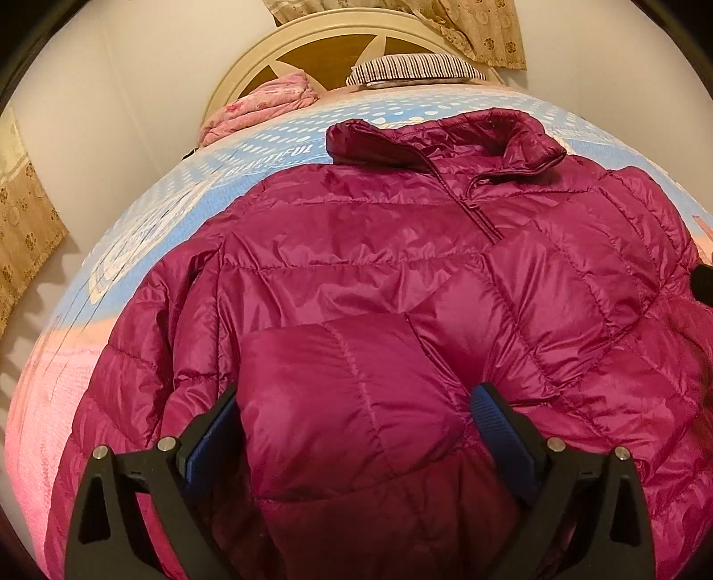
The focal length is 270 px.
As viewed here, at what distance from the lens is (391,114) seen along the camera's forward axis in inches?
18.65

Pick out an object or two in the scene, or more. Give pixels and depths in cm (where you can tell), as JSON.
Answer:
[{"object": "cream headboard", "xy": [356, 31]}, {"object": "striped pillow", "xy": [414, 69]}, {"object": "folded pink quilt", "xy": [263, 103], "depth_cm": 91.2}, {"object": "magenta quilted puffer jacket", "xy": [401, 277], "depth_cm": 12.7}]

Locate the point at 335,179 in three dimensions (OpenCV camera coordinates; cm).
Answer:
(-1.8, -10.1, 20.1)

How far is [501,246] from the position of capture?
0.117 meters

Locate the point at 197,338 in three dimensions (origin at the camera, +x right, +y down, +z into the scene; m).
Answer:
(-0.076, 0.015, 0.113)

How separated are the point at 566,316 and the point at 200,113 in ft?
6.774

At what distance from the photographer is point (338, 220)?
158 mm

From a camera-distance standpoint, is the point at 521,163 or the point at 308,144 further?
the point at 308,144

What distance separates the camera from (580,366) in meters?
0.082

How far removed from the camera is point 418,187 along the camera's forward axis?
0.616ft

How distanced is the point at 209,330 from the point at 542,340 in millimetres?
148

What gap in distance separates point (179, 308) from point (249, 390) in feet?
0.281

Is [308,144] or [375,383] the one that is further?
[308,144]

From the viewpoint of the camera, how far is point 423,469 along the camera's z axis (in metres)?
0.074

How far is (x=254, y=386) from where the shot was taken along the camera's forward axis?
8.3 cm

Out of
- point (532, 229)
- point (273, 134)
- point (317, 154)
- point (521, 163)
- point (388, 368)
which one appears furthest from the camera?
point (273, 134)

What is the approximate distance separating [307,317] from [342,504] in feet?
0.257

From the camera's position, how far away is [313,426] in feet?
0.244
